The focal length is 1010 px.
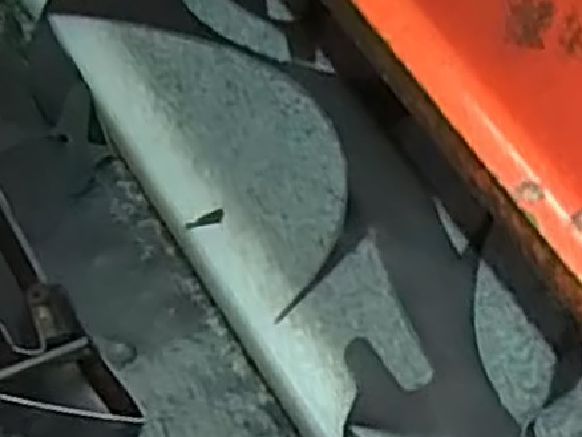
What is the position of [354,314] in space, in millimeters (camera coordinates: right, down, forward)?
(32, 49, 520)

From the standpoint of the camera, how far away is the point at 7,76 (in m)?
0.60

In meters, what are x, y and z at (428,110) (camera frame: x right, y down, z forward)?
(0.070, -0.054, 0.531)

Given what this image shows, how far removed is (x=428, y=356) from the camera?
0.51m

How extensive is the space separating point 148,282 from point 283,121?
4.62 inches

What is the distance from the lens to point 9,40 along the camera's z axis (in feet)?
2.02

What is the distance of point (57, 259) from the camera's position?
55.5 centimetres

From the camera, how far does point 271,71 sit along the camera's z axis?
59.0cm

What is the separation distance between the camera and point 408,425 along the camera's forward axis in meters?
0.49

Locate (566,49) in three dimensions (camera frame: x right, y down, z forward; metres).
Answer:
(0.119, -0.072, 0.454)

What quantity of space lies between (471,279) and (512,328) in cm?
3.4

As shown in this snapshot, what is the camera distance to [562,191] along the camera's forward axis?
490 mm

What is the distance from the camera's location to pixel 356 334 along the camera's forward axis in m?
0.52

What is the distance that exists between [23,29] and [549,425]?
1.235ft

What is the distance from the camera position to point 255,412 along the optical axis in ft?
1.72
